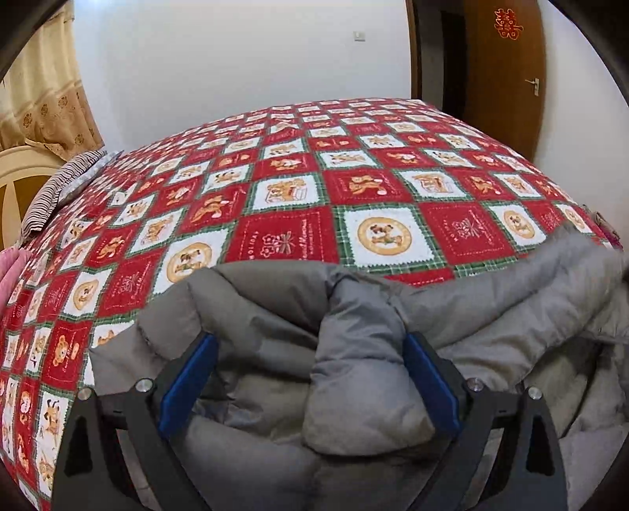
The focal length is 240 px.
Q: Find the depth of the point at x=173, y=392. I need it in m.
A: 0.066m.
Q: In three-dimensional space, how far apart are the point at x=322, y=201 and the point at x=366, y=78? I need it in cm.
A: 190.1cm.
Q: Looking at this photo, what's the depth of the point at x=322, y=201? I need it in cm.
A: 25.8cm.
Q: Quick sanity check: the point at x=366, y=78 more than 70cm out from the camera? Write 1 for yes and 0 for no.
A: 1
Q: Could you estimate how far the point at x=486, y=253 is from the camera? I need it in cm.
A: 19.0cm.
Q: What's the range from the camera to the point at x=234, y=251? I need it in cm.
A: 21.7cm.
